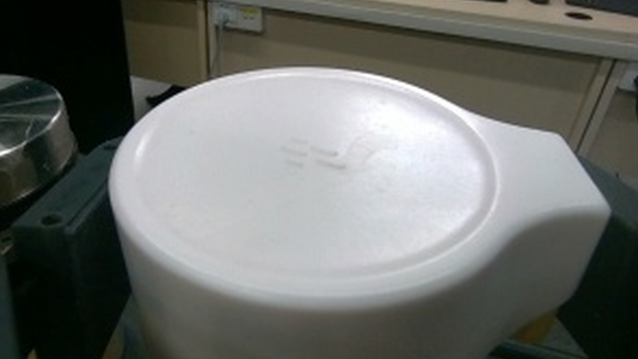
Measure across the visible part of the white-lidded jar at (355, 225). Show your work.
Real size: about 7.0 cm
Edges: (117, 225), (604, 225)
Size in the image = 604 - 117 = 487 px
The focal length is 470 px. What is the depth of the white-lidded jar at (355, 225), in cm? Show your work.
Depth = focal length * real size / size in the image = 470 * 7.0 / 487 = 6.8 cm
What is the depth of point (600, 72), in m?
1.266
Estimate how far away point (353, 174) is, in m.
0.070
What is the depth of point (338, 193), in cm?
6.6
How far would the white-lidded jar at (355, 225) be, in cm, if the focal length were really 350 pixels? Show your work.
Depth = focal length * real size / size in the image = 350 * 7.0 / 487 = 5.0 cm
